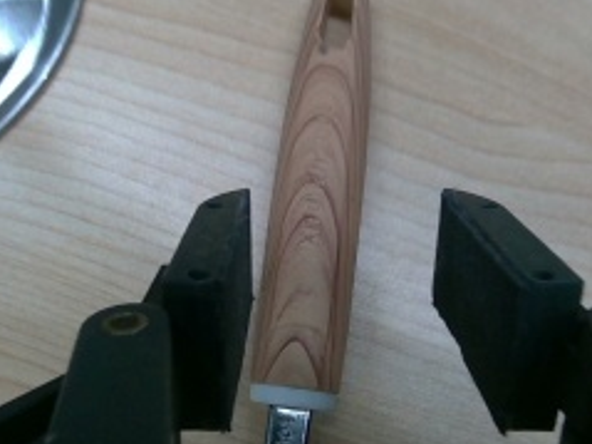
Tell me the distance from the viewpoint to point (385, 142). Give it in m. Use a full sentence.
The range from the camera to point (385, 142) is 0.156 metres.
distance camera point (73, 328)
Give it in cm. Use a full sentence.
From where the picture was taken, point (73, 328) is about 14.1 centimetres away.
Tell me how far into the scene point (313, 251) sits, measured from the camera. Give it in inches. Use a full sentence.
The camera sees point (313, 251) at a depth of 5.1 inches.
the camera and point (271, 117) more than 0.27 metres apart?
no
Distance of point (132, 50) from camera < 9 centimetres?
no
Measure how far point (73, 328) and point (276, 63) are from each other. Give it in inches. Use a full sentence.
distance from point (73, 328) to point (276, 63) is roughly 3.7 inches
